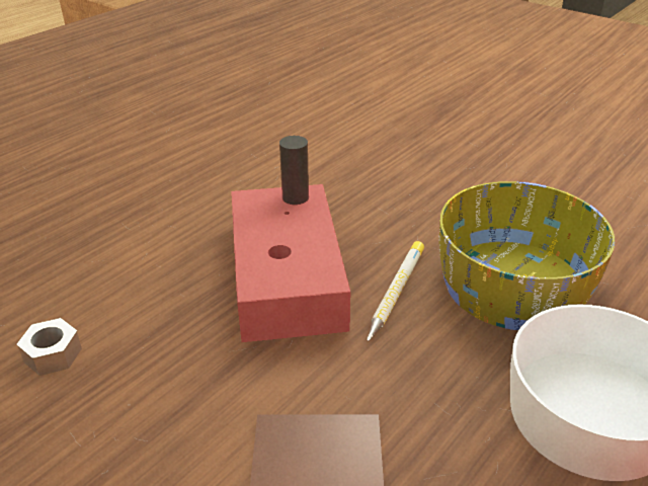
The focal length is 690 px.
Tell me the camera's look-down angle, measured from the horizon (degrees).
Approx. 36 degrees
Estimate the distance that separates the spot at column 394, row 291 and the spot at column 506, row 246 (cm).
Approx. 11.4 cm
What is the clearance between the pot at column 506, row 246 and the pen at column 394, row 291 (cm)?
Approx. 2.0 cm
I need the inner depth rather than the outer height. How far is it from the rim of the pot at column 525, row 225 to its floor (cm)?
Approx. 5.1 cm
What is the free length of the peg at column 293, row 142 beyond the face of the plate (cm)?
Approx. 5.0 cm
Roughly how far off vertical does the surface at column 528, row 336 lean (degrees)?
Approx. 4 degrees
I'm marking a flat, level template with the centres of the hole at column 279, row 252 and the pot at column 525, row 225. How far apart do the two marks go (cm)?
Approx. 17.4 cm
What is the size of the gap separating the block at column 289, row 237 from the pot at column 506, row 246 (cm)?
Approx. 7.1 cm
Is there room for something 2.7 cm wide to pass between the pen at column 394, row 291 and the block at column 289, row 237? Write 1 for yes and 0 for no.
0
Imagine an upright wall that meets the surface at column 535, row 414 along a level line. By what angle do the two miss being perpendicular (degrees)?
Approx. 85 degrees
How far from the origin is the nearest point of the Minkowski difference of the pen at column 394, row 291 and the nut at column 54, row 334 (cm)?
Approx. 19.3 cm
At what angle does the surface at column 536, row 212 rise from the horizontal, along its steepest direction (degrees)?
Approx. 82 degrees
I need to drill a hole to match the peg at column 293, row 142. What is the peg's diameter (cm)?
Approx. 2.2 cm
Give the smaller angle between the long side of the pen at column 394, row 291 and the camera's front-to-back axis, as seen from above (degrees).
Approx. 24 degrees
